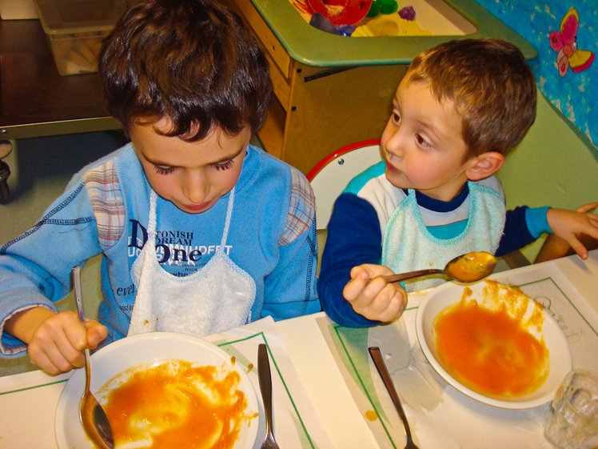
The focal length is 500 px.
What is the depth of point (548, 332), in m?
0.965
